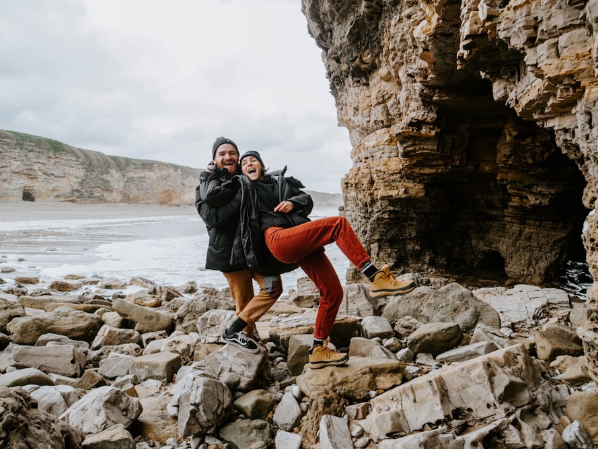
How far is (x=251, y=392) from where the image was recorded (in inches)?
119

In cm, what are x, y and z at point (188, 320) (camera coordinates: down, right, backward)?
(145, -166, -536)

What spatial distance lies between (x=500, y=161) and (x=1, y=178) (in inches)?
2174

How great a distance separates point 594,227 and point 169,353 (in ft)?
15.2

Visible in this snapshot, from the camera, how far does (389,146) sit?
10359 mm

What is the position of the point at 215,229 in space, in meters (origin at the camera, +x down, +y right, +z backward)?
(0.04, -0.77, -3.30)

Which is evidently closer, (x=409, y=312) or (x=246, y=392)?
(x=246, y=392)

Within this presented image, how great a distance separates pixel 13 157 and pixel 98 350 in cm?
5546

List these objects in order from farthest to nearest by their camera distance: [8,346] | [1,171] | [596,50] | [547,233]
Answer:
[1,171], [547,233], [8,346], [596,50]

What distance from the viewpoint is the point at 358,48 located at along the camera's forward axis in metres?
11.1

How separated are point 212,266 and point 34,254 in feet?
51.9

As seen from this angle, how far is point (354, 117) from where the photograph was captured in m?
12.8

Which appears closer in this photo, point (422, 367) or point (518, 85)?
point (422, 367)

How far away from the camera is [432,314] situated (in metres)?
4.75

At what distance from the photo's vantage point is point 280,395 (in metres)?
3.15

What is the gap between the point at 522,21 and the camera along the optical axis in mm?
4109

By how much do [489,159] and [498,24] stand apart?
568cm

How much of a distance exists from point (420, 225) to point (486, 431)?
9.25 meters

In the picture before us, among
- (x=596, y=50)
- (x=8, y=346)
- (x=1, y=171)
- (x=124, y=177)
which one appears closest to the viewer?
(x=596, y=50)

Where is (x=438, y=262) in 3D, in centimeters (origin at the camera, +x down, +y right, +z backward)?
(127, 464, -1162)

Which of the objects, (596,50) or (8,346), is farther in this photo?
(8,346)

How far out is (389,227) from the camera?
11198mm

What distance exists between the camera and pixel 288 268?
329 centimetres
